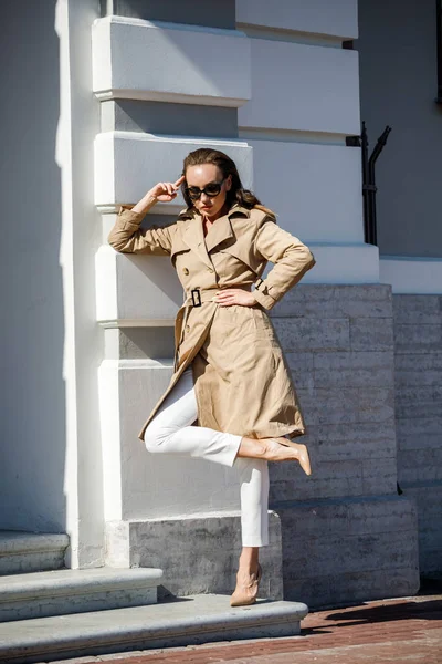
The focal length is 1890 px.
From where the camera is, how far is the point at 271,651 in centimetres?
825

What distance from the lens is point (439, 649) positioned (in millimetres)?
8368

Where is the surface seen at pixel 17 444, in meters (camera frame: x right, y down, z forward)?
(-1.07, 0.59, 9.91)

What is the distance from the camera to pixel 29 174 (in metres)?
9.72

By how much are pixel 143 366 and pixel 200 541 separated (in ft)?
3.01

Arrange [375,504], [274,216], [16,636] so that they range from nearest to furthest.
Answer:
[16,636], [274,216], [375,504]

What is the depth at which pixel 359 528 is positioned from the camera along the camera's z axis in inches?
438

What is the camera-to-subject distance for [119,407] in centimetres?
926

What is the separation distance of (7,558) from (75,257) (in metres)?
1.51

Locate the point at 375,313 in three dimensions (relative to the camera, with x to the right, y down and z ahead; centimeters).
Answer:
(93, -11, 1144)

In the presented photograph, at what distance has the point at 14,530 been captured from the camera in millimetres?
9742

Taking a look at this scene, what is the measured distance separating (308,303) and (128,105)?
2.08 meters

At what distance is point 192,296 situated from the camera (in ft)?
29.9

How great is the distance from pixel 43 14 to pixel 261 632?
332cm

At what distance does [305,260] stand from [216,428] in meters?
0.91

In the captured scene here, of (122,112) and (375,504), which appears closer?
(122,112)

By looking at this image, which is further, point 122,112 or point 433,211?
point 433,211

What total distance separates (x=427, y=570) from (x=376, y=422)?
1.35 metres

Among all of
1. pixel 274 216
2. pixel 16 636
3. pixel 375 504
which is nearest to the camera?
pixel 16 636

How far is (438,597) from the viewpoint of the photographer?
1125 cm

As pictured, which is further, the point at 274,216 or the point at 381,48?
the point at 381,48

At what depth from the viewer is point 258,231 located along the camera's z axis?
356 inches

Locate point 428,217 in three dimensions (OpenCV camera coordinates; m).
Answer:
(1.40, -0.77, 12.73)
